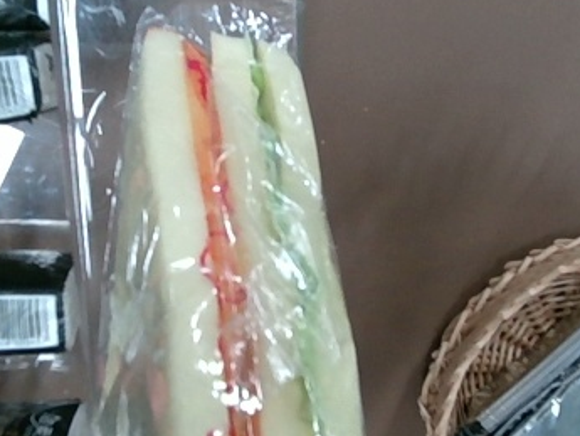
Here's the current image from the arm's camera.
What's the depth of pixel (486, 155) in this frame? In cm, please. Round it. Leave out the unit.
38

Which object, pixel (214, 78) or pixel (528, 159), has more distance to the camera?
pixel (528, 159)

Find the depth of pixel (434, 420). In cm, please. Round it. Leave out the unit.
37

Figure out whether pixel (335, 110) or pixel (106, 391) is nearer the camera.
pixel (106, 391)

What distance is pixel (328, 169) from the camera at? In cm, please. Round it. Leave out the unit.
37

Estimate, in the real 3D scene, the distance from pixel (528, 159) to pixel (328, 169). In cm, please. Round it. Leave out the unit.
12

